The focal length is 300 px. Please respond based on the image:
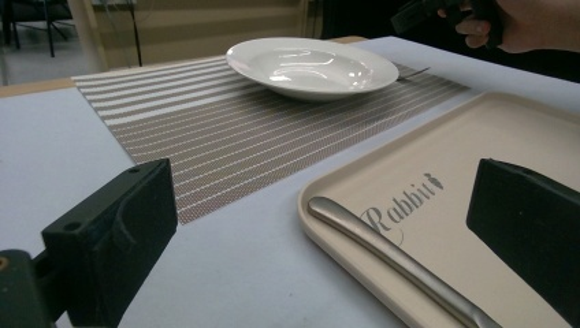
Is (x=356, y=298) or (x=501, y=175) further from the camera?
(x=356, y=298)

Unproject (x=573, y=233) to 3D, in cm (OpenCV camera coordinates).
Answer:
(6.4, 1.5, 6.6)

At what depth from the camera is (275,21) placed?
5.924 feet

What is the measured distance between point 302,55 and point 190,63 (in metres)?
0.17

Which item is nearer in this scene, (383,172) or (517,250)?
(517,250)

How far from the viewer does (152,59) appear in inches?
55.03

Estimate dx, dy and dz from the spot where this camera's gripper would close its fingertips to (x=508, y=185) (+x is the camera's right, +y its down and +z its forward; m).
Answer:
(0.051, 0.004, -0.030)

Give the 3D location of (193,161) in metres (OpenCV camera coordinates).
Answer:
(-0.077, -0.002, 0.238)

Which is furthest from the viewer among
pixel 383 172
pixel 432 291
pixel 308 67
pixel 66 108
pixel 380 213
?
pixel 308 67

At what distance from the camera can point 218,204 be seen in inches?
7.95

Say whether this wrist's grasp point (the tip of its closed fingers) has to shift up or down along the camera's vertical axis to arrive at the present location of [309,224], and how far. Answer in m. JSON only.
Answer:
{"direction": "down", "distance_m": 0.033}

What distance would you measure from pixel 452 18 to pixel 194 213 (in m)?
0.40

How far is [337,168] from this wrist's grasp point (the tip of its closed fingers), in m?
0.11

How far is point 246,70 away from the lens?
1.103 feet

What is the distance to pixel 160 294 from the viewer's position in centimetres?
14.7

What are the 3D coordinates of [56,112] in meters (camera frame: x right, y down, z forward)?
(-0.225, -0.050, 0.283)

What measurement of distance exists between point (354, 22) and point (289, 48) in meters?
1.22

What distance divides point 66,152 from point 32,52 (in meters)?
3.09

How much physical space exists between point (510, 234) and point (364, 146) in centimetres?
20.1

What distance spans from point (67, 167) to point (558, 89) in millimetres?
648

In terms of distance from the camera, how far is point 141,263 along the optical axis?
0.237 ft

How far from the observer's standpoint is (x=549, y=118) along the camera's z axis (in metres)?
0.35

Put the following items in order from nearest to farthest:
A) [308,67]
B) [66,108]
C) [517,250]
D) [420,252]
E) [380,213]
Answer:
[517,250]
[420,252]
[380,213]
[66,108]
[308,67]

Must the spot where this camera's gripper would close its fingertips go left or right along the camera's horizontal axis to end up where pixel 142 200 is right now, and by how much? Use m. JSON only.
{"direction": "left", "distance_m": 0.046}

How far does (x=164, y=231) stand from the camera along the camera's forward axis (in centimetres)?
8.4

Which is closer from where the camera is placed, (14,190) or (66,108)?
(14,190)

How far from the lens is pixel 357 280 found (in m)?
0.16
